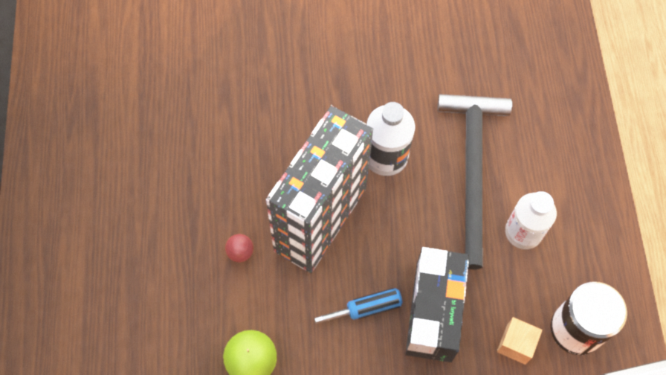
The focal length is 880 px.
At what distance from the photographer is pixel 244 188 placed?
1307mm

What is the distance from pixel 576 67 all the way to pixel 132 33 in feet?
2.33

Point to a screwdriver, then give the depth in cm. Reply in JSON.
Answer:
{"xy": [367, 306], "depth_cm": 121.3}

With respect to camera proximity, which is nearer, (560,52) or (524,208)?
(524,208)

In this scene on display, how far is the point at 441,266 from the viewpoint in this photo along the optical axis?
118.5 centimetres

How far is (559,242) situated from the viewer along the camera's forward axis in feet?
4.20

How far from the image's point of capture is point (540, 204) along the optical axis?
1.18 meters

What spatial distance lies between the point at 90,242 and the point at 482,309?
570 millimetres

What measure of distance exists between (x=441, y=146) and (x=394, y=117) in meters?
0.17

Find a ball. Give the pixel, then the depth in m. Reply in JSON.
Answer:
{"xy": [239, 248], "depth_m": 1.230}

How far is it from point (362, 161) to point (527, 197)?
23.8cm

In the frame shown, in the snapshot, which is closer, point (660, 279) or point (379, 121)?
point (379, 121)

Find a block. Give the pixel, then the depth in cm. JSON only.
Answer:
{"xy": [519, 341], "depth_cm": 118.1}

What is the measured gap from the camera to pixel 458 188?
4.305 feet

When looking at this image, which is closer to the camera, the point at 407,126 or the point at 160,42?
the point at 407,126

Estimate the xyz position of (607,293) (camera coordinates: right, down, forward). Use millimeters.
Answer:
(355, 137, 1137)

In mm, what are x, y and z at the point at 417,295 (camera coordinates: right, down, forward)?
(112, 143, 1169)

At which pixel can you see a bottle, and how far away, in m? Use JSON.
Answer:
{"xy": [531, 220], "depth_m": 1.198}

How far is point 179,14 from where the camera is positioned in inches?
56.12

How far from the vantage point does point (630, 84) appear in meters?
2.18

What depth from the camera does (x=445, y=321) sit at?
1156 mm
